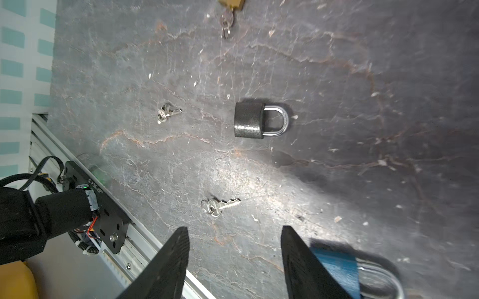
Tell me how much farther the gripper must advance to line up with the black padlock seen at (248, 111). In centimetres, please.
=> roughly 9.1cm
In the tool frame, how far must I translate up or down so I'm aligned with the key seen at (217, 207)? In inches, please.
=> down 2.4in
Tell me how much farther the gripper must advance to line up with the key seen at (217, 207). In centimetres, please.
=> roughly 7.9cm
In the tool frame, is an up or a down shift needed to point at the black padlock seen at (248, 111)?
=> up
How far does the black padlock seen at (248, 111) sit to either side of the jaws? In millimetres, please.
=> right 14mm
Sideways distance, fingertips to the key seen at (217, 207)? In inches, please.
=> left 0.8in
